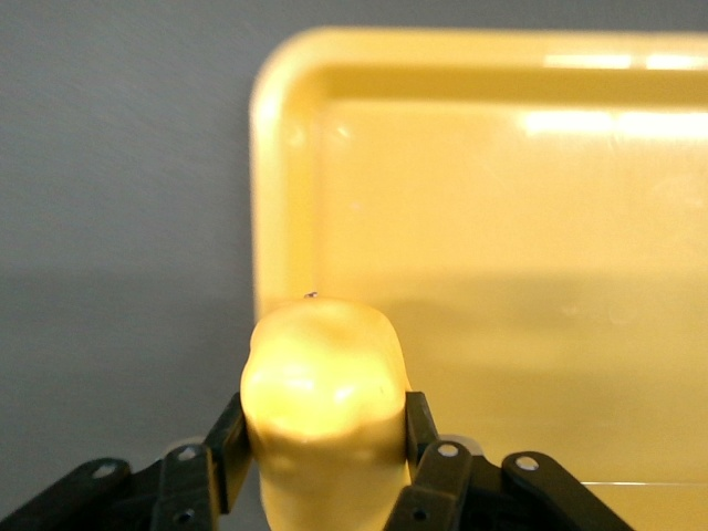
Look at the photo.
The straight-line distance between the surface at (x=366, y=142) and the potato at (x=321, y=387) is 13.6 centimetres.
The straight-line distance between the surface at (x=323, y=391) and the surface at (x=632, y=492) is 22.9 centimetres.
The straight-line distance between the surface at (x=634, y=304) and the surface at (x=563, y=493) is 17.5 centimetres.
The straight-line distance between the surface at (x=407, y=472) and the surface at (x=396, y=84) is 17.2 centimetres.
